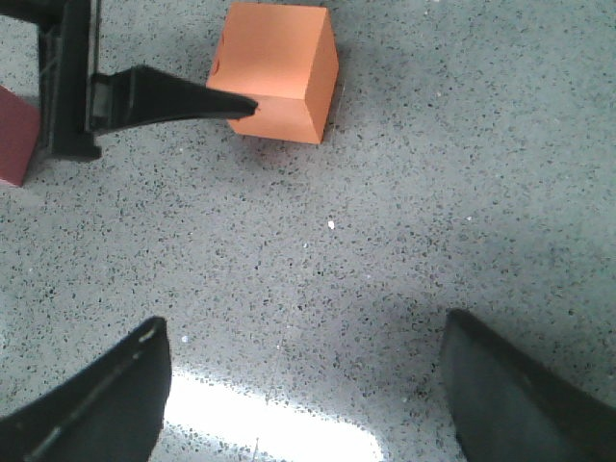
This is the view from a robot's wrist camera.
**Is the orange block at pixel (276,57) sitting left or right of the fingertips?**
left

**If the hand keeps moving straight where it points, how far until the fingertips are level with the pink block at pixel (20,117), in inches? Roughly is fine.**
10in

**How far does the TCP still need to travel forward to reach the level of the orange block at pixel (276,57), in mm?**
189mm

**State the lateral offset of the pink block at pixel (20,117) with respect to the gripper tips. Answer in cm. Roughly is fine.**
left: 21cm

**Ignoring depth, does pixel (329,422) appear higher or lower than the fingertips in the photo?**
lower

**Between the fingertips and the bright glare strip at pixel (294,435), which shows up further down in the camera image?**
the bright glare strip at pixel (294,435)

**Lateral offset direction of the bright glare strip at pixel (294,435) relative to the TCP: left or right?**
left

